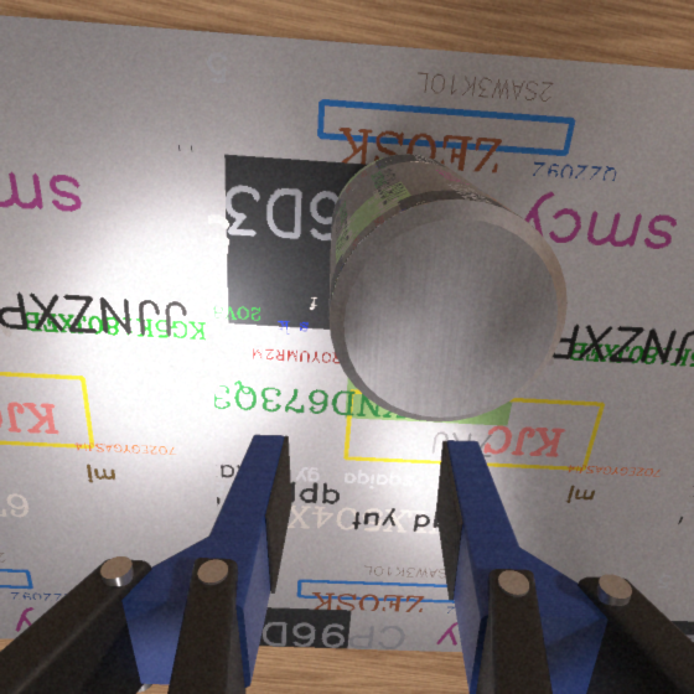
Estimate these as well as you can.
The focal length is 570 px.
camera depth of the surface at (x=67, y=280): 27 centimeters.
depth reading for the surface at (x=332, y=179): 26 centimeters.
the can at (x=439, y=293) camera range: 15 centimeters.
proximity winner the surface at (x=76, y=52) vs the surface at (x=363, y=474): The surface at (x=76, y=52).
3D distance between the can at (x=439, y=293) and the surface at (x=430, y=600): 28 centimeters.
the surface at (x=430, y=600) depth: 37 centimeters.
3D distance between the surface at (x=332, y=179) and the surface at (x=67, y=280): 14 centimeters.
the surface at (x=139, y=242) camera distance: 27 centimeters.
